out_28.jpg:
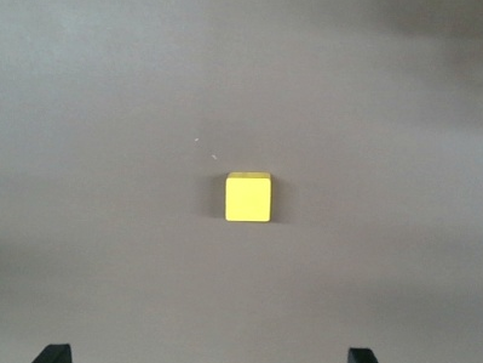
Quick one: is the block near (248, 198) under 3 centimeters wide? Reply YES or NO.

NO

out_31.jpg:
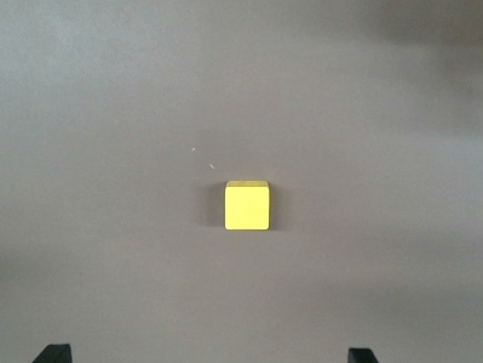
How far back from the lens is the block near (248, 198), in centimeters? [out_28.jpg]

Approximately 52.3 centimeters

